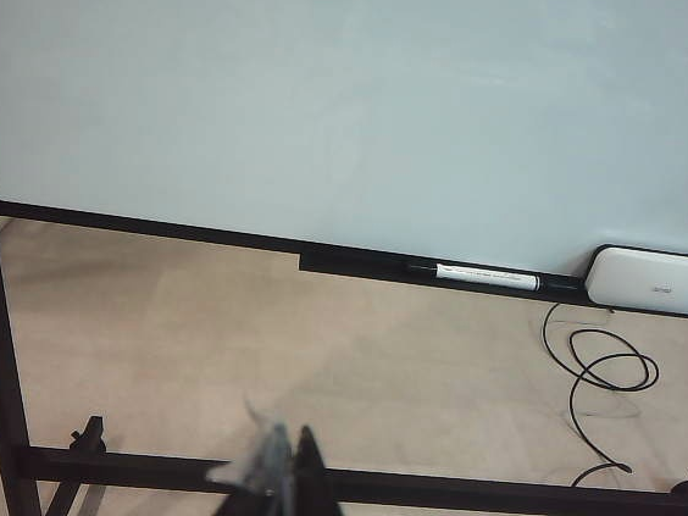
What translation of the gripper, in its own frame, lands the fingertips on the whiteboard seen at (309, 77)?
2.5 centimetres to the left, 4.1 centimetres down, 41.7 centimetres forward.
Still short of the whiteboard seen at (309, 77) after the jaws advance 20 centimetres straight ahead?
Yes.
